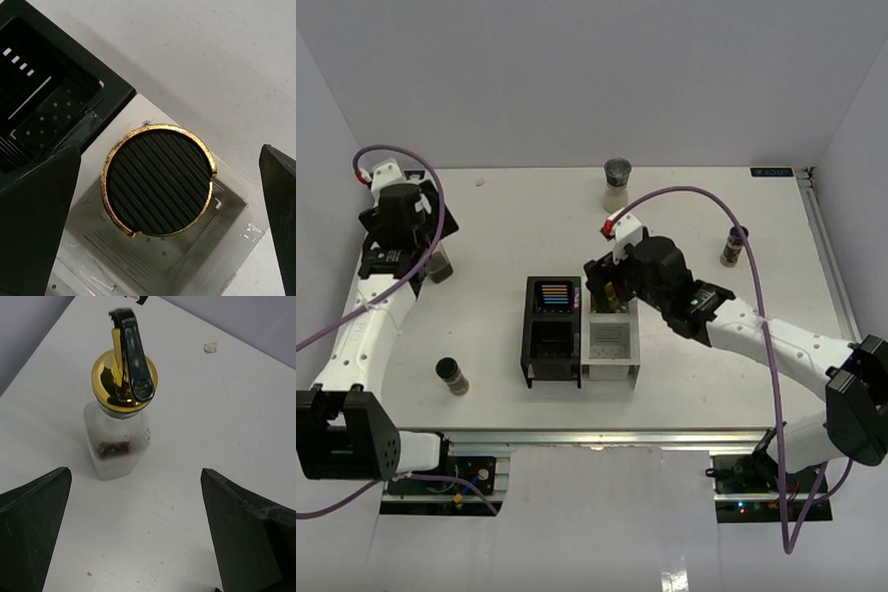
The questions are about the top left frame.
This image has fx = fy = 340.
the depth at the gold-rimmed bottle at pixel (158, 181)?
[A] 6.4 cm [B] 12.4 cm
Answer:
[B] 12.4 cm
What's the straight-line gap from fingertip to the rack at pixel (73, 45)?
[A] 10.5 cm [B] 15.3 cm [C] 7.2 cm
Answer:
[A] 10.5 cm
how far left-right is the gold-rimmed bottle at pixel (158, 181) relative to the hand
Report lengths in cm.
Answer:
Left by 0.3 cm.
